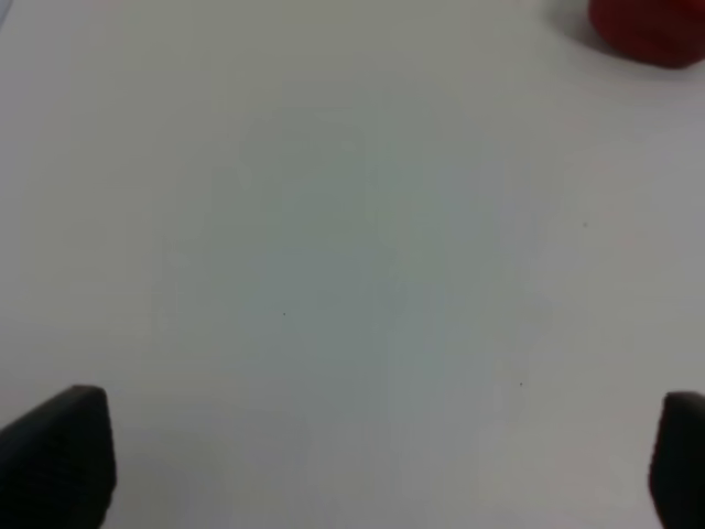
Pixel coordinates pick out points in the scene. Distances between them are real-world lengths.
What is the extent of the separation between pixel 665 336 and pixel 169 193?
0.304 metres

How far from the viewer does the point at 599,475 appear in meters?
0.327

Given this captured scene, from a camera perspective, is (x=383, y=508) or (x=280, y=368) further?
(x=280, y=368)

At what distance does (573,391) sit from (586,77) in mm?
242

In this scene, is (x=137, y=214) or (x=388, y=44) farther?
(x=388, y=44)

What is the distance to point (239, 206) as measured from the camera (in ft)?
1.380

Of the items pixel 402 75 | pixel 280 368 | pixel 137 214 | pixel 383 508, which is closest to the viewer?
pixel 383 508

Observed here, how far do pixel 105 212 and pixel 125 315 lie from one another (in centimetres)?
7.7

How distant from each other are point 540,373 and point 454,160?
15.3 centimetres

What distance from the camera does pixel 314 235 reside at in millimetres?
408

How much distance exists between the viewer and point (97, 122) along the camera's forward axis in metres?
0.461

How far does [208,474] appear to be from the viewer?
0.331 m

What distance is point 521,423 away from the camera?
1.120ft

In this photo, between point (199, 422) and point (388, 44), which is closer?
point (199, 422)

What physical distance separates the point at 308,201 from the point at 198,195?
70mm

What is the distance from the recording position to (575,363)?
0.359 metres

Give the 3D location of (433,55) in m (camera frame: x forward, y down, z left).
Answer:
(0.494, -0.151, -0.060)

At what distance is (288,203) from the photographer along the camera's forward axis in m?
0.422

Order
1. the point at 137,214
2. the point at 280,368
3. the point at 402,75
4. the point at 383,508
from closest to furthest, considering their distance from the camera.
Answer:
1. the point at 383,508
2. the point at 280,368
3. the point at 137,214
4. the point at 402,75

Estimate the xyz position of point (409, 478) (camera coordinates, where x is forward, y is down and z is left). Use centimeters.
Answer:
(32.8, 10.6, -2.8)

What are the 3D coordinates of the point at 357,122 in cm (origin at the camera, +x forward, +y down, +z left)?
(45.8, -9.4, -0.4)

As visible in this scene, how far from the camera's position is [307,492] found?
0.325 meters

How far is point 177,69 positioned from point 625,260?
331 millimetres
